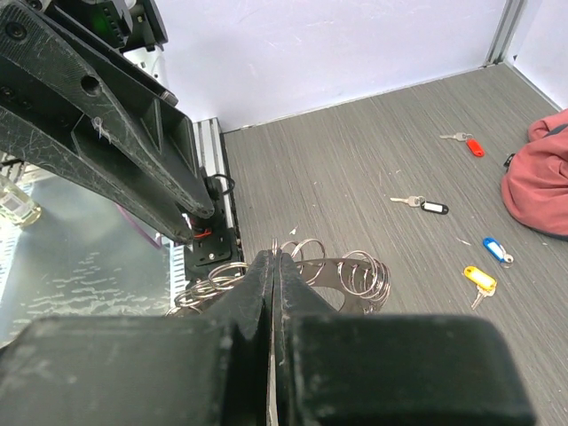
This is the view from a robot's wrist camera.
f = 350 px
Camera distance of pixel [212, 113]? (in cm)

85.7 cm

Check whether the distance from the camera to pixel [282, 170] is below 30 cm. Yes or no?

No

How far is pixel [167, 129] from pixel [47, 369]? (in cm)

19.4 cm

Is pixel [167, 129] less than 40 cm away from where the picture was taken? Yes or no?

Yes

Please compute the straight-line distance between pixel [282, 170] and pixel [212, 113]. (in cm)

26.0 cm

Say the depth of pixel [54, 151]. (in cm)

16.3 cm

